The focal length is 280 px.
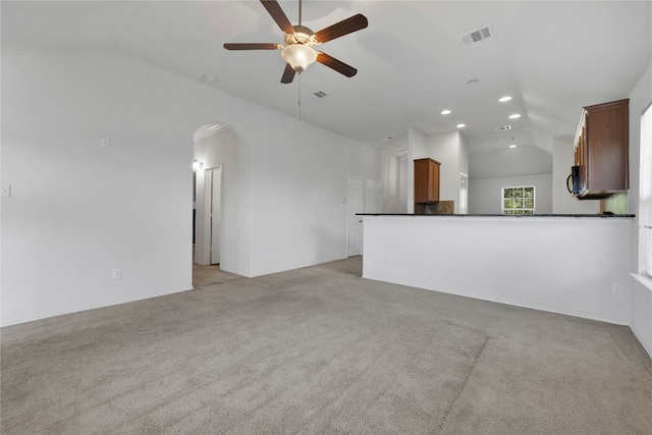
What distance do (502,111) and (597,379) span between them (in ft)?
16.5

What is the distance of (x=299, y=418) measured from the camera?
159 cm

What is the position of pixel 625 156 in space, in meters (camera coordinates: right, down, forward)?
(3.11, -0.64, 2.92)

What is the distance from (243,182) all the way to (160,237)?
1.77 meters

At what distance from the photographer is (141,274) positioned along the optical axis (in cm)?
377

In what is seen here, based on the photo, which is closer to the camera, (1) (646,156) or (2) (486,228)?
(1) (646,156)

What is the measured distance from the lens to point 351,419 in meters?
1.58

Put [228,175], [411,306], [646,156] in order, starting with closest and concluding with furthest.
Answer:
[646,156] → [411,306] → [228,175]

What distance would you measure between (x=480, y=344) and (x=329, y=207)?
4.72 meters

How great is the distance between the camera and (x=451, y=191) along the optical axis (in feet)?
22.6

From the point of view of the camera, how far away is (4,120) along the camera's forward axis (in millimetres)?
2867

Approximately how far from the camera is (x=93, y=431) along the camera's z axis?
1478 millimetres

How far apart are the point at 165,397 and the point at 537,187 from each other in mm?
12116

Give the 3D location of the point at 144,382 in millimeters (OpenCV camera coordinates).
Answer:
(-1236, 1122, 1910)

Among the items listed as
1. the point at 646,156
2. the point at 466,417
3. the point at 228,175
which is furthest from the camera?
the point at 228,175

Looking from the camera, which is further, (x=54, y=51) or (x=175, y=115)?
(x=175, y=115)

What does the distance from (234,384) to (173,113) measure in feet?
12.4

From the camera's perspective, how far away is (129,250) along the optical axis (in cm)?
367

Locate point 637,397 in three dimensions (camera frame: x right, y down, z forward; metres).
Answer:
(1.97, 1.14, 1.78)

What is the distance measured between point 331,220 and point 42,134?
513 centimetres

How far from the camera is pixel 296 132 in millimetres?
5992

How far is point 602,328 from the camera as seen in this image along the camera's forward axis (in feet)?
9.49

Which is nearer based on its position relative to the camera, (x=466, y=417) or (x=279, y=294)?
(x=466, y=417)
